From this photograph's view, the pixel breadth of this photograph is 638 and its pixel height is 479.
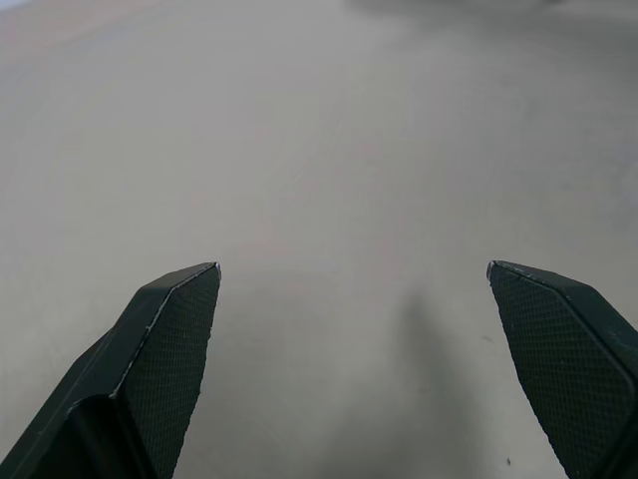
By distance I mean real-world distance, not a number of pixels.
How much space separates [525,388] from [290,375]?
64 millimetres

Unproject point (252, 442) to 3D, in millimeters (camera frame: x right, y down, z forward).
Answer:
(-17, 53, 103)

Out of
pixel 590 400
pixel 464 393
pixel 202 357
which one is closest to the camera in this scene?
pixel 590 400

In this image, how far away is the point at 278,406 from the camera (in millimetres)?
112

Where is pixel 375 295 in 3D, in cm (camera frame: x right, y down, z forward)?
(2.0, 1.9, 13.7)

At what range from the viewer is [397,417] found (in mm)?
111

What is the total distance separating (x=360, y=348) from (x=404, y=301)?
0.075 feet

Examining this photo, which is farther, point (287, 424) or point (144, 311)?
point (287, 424)

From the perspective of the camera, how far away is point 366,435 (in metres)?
0.108

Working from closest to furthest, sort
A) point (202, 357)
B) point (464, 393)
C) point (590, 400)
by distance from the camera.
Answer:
point (590, 400) < point (202, 357) < point (464, 393)

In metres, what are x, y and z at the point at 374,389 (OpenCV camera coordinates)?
(0.016, 0.044, 0.116)

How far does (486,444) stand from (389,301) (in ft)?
0.165

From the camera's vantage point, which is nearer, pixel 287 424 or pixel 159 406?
pixel 159 406

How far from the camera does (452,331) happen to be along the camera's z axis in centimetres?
12.5

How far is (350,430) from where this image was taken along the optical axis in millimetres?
109

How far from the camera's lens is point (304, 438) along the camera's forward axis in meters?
0.106

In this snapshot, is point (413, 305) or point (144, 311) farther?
point (413, 305)

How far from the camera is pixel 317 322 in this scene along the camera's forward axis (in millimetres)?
131

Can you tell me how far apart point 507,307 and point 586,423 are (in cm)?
3.1

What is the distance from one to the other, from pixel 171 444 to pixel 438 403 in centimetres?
7.5

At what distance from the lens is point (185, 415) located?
76mm

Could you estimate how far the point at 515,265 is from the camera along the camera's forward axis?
0.093 metres
